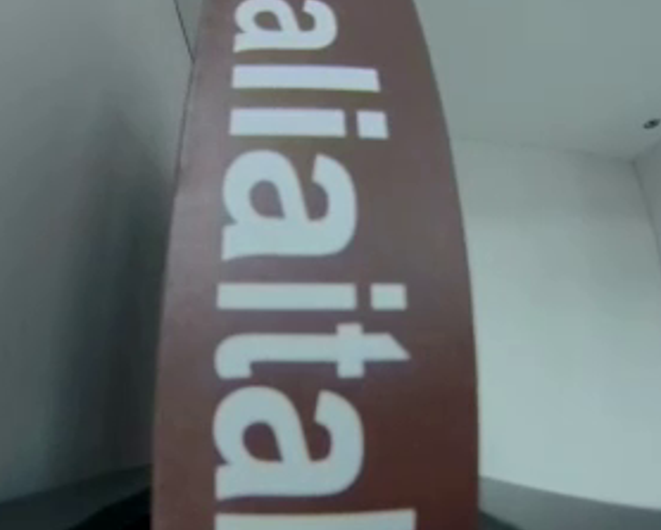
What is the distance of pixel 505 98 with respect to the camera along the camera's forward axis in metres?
0.212

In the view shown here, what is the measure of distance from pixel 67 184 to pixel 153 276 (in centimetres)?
5.1

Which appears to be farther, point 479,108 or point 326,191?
point 479,108

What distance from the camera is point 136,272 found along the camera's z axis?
0.319 feet

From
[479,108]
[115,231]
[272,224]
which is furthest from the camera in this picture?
[479,108]

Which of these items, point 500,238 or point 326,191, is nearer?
point 326,191

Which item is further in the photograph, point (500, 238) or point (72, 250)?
point (500, 238)

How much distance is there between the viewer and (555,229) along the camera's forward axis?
0.253 m

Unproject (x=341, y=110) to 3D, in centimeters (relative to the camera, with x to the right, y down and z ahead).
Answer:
(0.2, -2.9, 6.5)

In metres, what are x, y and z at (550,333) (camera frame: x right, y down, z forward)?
(0.153, 0.046, 0.231)

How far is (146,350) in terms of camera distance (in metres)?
0.101

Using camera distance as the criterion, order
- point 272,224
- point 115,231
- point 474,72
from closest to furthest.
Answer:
point 272,224 → point 115,231 → point 474,72

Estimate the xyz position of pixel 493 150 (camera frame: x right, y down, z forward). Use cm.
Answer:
(12.5, -8.6, 26.0)

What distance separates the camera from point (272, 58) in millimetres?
67

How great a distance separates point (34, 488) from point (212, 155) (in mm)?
74

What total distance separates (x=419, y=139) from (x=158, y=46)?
108mm

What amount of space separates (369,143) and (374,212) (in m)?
0.014

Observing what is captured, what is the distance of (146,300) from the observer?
0.339 feet

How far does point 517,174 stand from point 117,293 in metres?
0.274

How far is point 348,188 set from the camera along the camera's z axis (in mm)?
61

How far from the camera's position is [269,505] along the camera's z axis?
0.151 ft

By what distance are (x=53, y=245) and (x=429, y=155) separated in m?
0.075

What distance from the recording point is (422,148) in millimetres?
65
